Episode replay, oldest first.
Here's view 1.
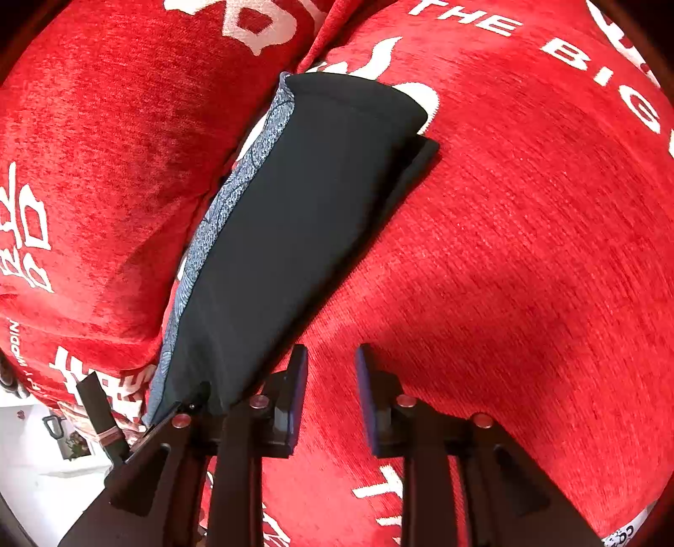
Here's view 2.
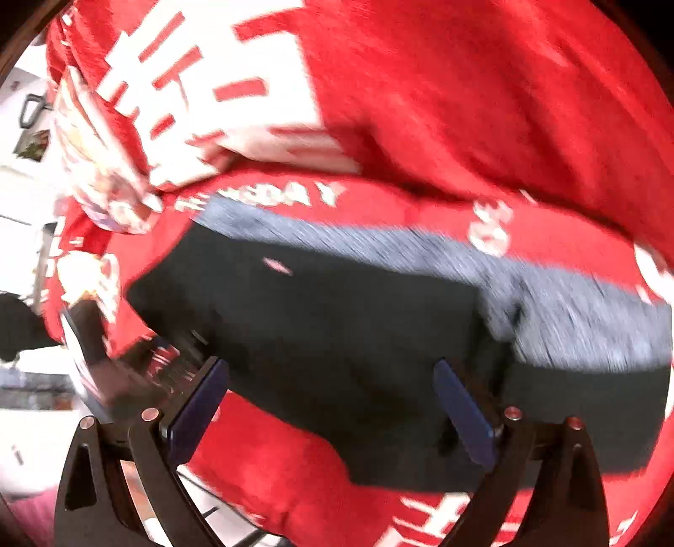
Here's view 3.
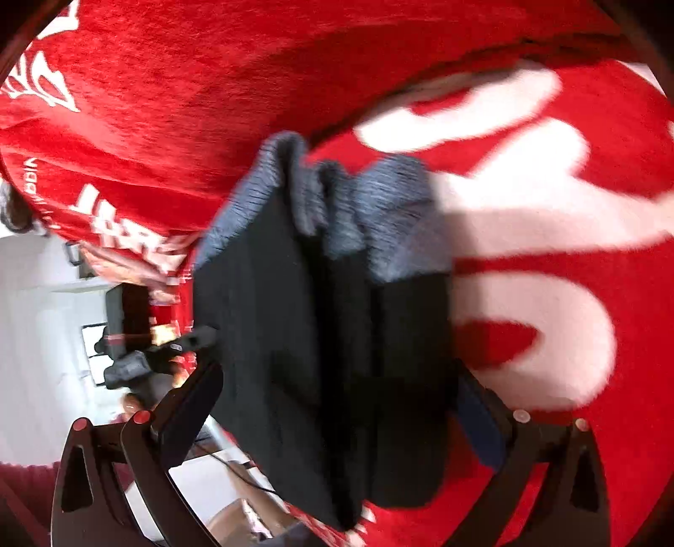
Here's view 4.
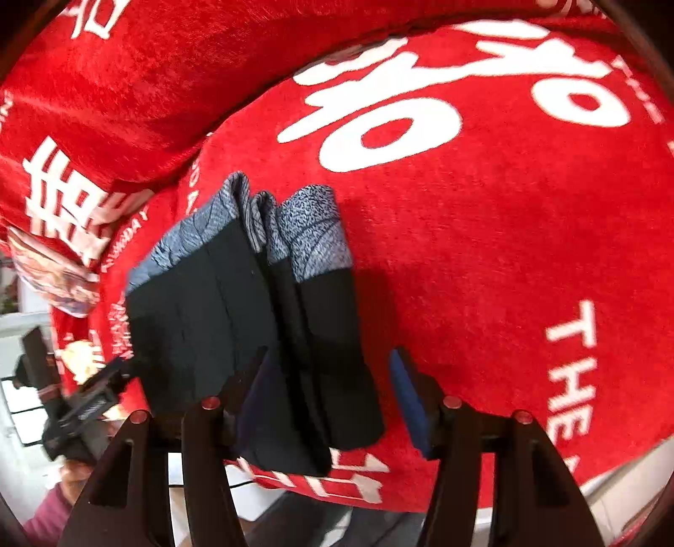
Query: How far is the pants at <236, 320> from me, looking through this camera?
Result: 0.149 m
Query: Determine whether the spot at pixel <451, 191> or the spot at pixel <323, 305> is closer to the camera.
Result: the spot at pixel <323, 305>
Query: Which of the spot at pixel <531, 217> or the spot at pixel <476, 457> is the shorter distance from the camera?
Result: the spot at pixel <476, 457>
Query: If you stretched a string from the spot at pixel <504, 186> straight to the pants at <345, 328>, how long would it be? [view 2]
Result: 0.194 m
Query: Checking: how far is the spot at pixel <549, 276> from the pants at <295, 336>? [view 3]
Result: 0.122 m
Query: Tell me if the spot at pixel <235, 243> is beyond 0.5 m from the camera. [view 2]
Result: no
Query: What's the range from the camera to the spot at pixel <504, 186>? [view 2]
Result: 0.185 m
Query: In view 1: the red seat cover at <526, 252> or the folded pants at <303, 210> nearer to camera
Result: the red seat cover
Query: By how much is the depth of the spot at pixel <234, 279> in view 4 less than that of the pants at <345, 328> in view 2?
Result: 0.055 m
